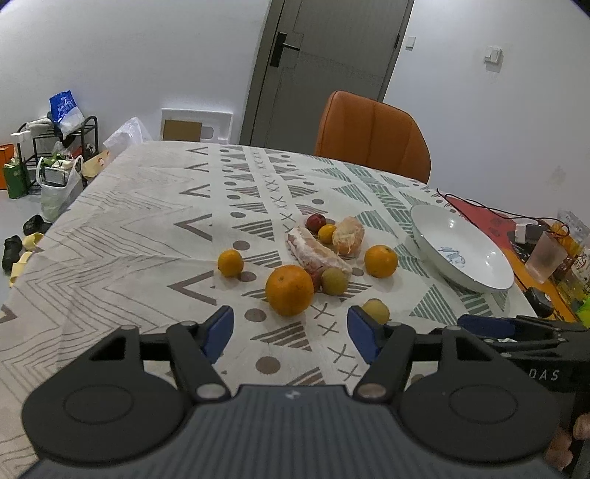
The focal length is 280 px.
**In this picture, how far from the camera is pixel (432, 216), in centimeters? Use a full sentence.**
The camera is separated from pixel (432, 216) by 43.2 cm.

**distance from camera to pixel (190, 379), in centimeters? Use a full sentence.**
Looking through the camera, pixel (190, 379) is about 6.3 cm away.

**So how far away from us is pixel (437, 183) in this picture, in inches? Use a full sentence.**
The distance from the camera to pixel (437, 183) is 48.0 in.

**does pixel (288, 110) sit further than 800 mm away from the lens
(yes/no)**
Yes.

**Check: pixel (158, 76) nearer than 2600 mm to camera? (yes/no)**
Yes.

